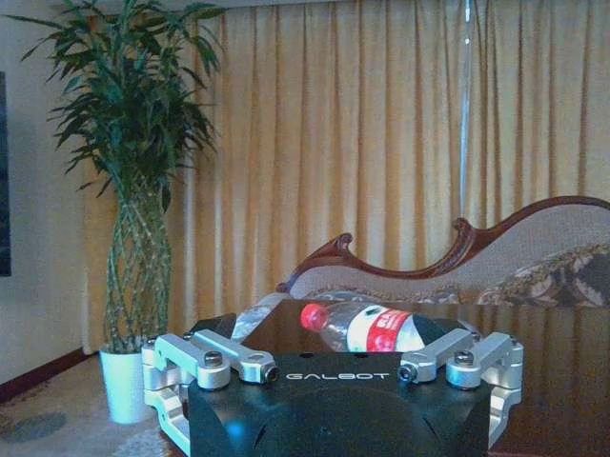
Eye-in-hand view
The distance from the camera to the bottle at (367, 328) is 0.38 m.
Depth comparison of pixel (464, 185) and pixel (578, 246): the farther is pixel (464, 185).
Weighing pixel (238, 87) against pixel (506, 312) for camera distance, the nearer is pixel (506, 312).
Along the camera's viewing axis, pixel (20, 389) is 2.05 m out.
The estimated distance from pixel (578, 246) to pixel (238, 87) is 2.08 m.
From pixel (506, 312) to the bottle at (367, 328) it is 0.35 m.
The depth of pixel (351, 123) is 2.36 m.
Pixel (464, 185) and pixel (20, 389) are 2.80 m apart.
